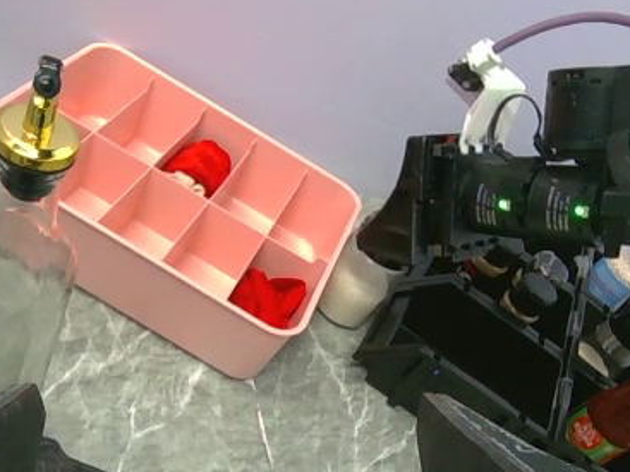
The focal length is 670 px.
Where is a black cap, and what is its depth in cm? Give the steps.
Location: (534, 294)
Edges: (517, 311), (549, 279)
Apparent size = √((549 - 517)² + (311 - 279)²) = 45 px
True size ≈ 4.4 cm
Distance = focal length · true size / apparent size = 670 · 4.4 / 45 = 65.5 cm
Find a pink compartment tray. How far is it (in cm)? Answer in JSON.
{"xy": [151, 218], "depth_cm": 62.6}
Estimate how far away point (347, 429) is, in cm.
59.0
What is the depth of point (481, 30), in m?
0.699
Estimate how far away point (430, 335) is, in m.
0.697
